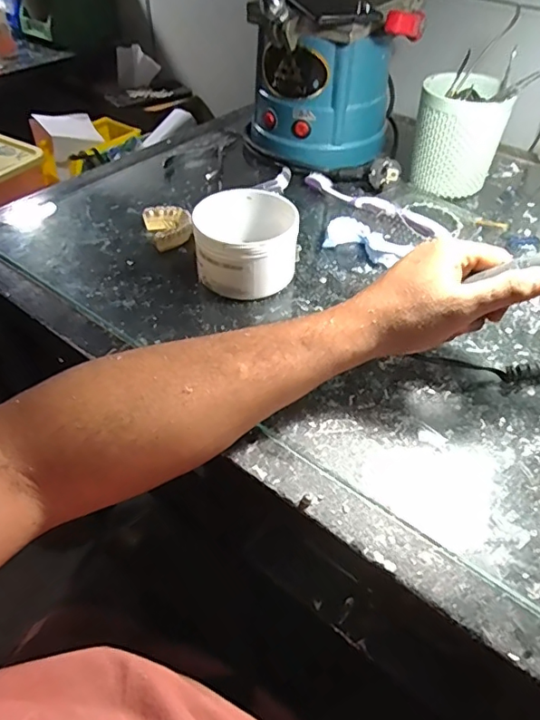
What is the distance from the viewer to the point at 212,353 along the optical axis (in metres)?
0.339

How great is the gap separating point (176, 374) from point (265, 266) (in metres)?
0.161

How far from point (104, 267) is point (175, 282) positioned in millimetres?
71

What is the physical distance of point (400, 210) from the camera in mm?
560

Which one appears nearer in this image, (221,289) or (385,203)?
(221,289)

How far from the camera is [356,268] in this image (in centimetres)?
50.4

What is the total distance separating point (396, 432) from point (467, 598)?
11.4 cm

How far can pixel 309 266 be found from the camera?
1.656ft

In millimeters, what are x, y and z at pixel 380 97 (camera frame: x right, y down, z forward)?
(131, -310, 614)

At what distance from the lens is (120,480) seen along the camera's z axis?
315 mm

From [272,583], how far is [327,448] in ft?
0.483

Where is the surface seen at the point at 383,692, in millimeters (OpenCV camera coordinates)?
(83, 242, 380)

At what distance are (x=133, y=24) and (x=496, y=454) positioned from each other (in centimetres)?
121.8

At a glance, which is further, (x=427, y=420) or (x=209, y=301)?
(x=209, y=301)

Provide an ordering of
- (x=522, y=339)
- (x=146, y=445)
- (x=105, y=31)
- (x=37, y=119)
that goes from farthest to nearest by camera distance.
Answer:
(x=105, y=31) → (x=37, y=119) → (x=522, y=339) → (x=146, y=445)

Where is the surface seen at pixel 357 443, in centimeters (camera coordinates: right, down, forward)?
(6.1, 5.8, 36.1)

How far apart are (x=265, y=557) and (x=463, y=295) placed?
268mm

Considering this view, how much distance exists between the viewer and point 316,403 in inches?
15.10

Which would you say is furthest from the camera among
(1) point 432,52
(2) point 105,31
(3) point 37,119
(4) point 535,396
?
(2) point 105,31

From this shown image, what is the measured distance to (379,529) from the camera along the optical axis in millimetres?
319

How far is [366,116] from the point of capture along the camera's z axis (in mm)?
615

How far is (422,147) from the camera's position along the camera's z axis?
0.579m

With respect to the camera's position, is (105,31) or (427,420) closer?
(427,420)
